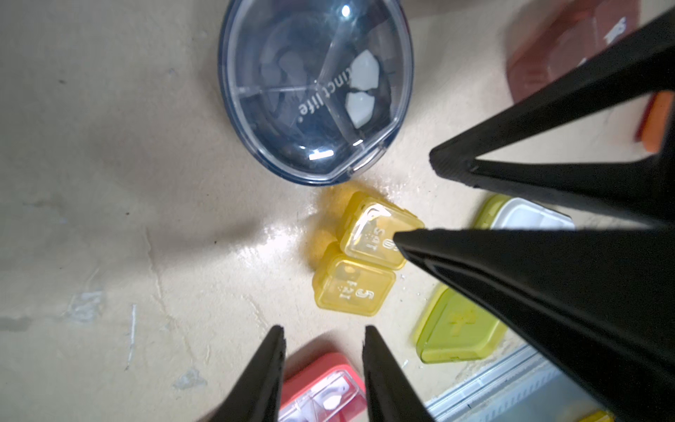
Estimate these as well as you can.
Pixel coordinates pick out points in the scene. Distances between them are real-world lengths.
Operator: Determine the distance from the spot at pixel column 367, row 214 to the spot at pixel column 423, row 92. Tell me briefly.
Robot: Roughly 6.1 centimeters in a straight line.
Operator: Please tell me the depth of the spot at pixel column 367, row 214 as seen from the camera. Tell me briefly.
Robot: About 10.8 centimeters.
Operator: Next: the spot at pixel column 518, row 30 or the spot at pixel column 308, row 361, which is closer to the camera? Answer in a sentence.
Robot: The spot at pixel column 518, row 30 is closer.
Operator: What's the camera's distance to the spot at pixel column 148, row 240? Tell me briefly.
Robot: Estimated at 9.9 centimeters.
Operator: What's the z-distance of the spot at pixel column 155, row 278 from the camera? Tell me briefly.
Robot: Approximately 10.6 centimeters.
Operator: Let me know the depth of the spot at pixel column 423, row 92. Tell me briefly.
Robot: About 11.3 centimeters from the camera.
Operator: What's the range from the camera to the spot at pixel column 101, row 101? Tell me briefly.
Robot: Around 7.8 centimeters.
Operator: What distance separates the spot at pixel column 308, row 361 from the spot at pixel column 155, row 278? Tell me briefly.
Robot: 10.8 centimeters or so.
